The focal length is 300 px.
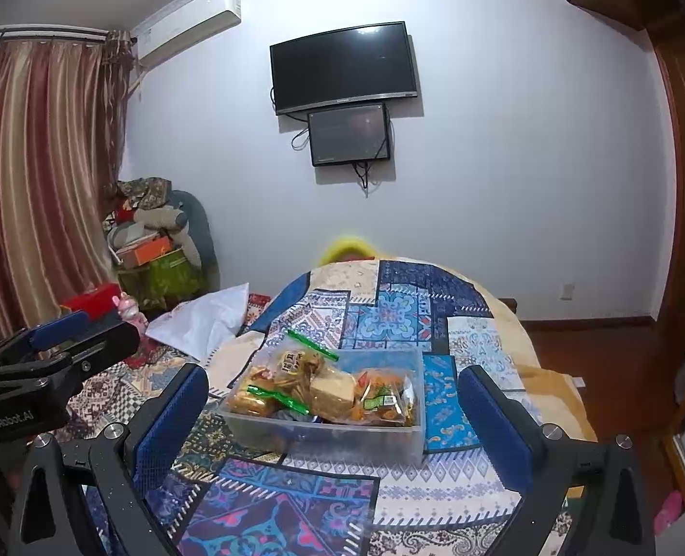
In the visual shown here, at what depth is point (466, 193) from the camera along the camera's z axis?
1.348 m

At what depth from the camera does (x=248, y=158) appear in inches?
61.00

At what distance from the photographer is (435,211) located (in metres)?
1.422

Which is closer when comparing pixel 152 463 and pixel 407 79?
pixel 152 463

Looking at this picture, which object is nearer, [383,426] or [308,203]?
[383,426]

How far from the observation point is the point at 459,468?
0.923ft

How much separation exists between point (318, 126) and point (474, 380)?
4.810 ft

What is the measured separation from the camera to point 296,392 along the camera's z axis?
330 mm

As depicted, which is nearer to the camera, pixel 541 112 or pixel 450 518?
pixel 450 518

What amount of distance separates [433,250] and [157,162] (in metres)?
1.883

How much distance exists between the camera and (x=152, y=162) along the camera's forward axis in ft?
5.580

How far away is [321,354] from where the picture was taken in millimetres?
371

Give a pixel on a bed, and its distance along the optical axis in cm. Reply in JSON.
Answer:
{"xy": [436, 496], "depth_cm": 24.9}

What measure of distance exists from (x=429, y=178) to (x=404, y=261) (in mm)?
753

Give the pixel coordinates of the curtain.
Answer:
(25, 182)

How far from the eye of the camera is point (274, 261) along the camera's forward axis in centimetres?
173.3

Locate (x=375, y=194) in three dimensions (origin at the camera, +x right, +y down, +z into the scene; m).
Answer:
(0.167, -0.419, 1.467)

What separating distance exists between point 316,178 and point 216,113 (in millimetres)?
770

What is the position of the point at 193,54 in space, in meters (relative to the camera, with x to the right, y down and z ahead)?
(-0.952, -1.477, 1.362)
